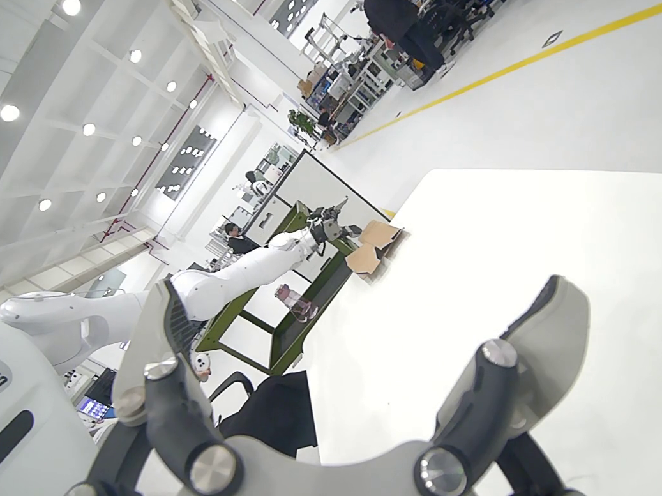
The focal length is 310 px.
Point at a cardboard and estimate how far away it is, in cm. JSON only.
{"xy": [377, 235], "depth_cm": 76.6}
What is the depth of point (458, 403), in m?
0.070
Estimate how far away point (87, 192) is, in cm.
531.4
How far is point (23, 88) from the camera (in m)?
3.595
